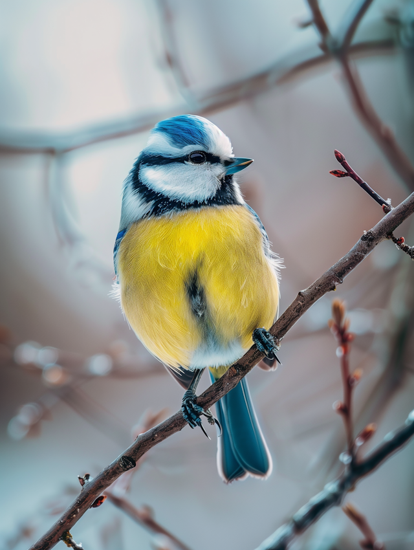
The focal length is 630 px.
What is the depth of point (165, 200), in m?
0.209
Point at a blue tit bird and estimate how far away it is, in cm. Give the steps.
Location: (199, 275)
Edges: (168, 120), (238, 477)
Size in pixels = sqrt((238 - 168)^2 + (477 - 120)^2) = 364 px
Real size: about 11.9 cm
Depth = focal length * real size / size in pixels = 630 * 11.9 / 364 = 20.6 cm
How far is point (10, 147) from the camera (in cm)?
26.1
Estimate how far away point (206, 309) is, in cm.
20.0
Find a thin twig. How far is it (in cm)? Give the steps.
Location: (347, 379)
Edges: (338, 299), (351, 459)
Size in pixels = sqrt((351 - 338)^2 + (459 - 299)^2) = 161 px
Real size: about 4.7 cm
Depth = focal length * real size / size in pixels = 630 * 4.7 / 161 = 18.4 cm
